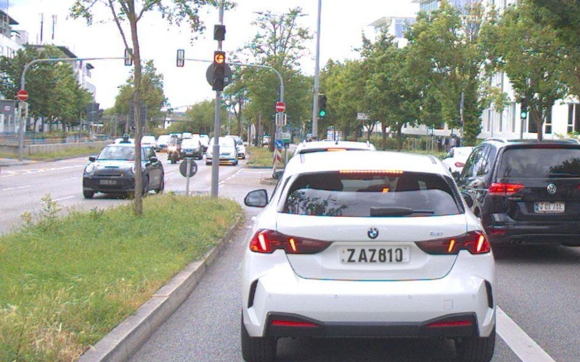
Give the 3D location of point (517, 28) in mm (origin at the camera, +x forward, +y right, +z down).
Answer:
(38373, 8907, -5711)

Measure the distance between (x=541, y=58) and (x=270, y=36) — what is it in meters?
41.4

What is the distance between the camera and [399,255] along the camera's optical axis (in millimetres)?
6607

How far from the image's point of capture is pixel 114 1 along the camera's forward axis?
16.2 m

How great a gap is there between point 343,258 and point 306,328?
0.50 metres

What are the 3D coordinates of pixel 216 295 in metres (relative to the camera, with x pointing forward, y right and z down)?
(10.31, -0.75, 1.12)

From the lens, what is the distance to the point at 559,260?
13.6 metres

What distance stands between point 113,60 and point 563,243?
4820 centimetres

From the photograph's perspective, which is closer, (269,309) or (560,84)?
(269,309)

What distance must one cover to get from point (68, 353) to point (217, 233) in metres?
8.57

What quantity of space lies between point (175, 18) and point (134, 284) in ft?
25.6

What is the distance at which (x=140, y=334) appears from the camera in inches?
298

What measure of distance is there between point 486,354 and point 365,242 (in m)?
1.12

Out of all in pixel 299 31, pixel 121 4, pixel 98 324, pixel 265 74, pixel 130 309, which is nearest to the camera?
pixel 98 324

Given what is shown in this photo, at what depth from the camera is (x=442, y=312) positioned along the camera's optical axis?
650 centimetres

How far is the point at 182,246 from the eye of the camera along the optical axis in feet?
41.5

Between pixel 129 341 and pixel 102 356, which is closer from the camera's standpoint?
pixel 102 356

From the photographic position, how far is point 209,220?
16.1 metres

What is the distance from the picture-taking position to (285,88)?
64927 millimetres

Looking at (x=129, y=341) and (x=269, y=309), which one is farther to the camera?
(x=129, y=341)

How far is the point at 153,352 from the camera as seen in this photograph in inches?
297

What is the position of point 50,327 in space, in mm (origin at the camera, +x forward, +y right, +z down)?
(6740, -1570, 919)

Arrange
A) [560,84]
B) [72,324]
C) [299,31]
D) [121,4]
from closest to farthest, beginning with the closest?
1. [72,324]
2. [121,4]
3. [560,84]
4. [299,31]
